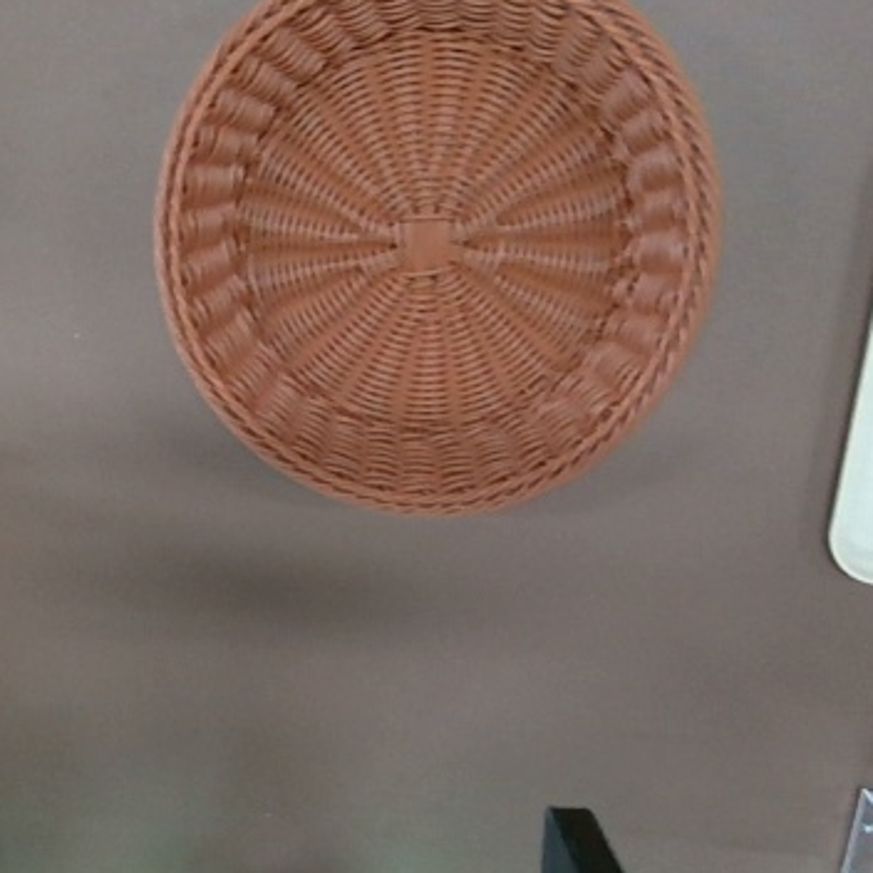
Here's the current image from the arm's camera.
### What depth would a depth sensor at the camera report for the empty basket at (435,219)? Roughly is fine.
0.54 m

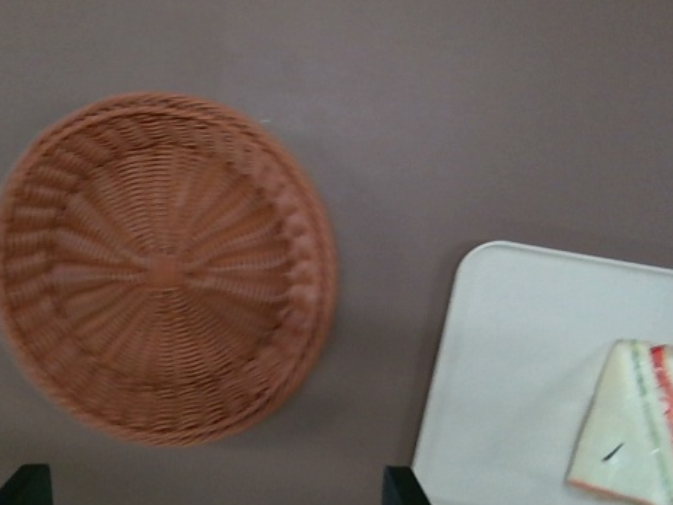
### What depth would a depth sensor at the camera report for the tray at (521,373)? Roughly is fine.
0.50 m

